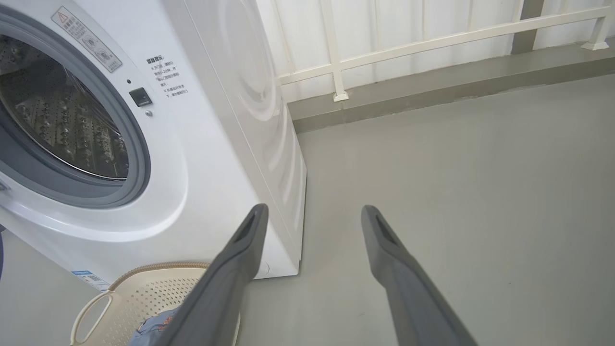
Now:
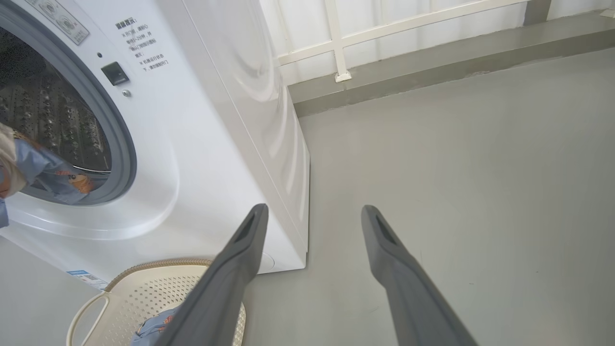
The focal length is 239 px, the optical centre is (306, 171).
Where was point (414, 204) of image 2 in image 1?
[401, 219]
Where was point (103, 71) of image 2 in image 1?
[130, 94]
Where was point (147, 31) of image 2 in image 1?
[172, 67]
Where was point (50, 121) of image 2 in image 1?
[66, 129]
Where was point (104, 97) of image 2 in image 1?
[128, 115]
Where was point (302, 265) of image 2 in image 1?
[296, 272]
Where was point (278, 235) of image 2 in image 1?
[274, 242]
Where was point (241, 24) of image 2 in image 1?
[248, 54]
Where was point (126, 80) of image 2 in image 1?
[149, 102]
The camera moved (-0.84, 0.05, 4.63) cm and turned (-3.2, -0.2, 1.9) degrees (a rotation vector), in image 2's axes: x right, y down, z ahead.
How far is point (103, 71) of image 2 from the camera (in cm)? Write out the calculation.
In image 1: (130, 94)
Lens distortion: too large to triangulate
Estimated depth ≈ 25.5 cm
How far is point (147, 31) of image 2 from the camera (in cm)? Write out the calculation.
In image 1: (172, 67)
Lens distortion: small
Without the rotation = (172, 67) rotated by (3.2, 0.2, -1.9) degrees = (166, 56)
Shift in y = 56 - 31 = 25 px
Pixels from centre = 56 - 171 = -115 px
Depth = (focal length · move down - pixels from centre · move ahead) / shift = (239 · 0.05 - (-115) · 4.63) / 25 = (11.95 - (-532.45)) / 25 = 544.4 / 25 = 21.8 cm
